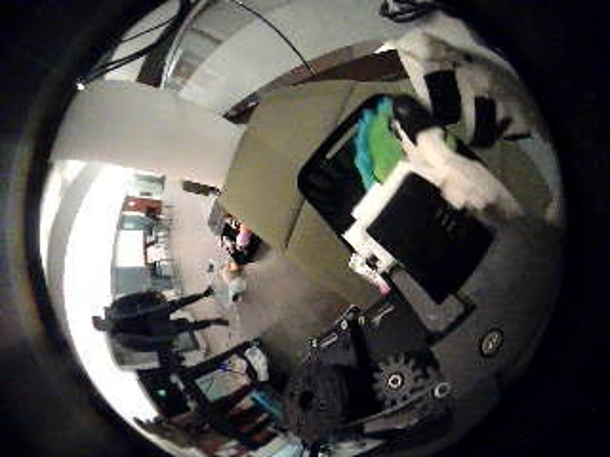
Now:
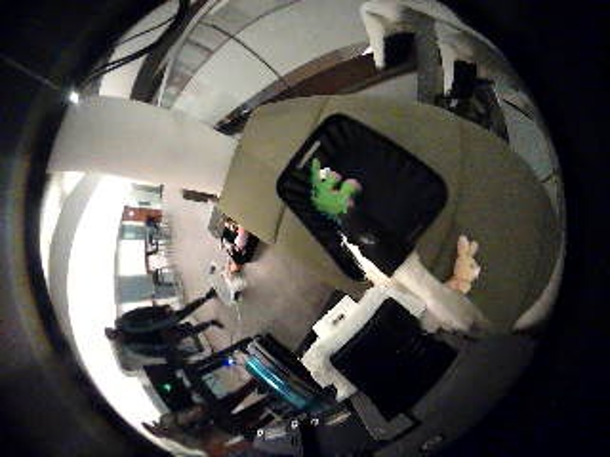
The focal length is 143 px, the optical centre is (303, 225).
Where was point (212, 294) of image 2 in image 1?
[210, 293]
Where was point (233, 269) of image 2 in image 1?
[233, 268]
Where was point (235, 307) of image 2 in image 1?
[233, 309]
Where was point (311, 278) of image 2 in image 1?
[319, 286]
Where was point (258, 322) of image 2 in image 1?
[258, 327]
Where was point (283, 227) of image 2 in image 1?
[297, 227]
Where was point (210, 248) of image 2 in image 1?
[210, 245]
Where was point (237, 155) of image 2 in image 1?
[243, 145]
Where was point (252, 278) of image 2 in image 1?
[253, 281]
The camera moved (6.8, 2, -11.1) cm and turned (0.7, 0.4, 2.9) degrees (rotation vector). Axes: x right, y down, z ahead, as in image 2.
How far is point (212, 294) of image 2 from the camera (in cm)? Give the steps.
In image 1: (210, 293)
Lens distortion: too large to triangulate
Depth ≈ 192.9 cm
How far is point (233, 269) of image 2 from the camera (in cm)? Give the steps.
In image 1: (233, 268)
Lens distortion: too large to triangulate
Depth ≈ 140.5 cm
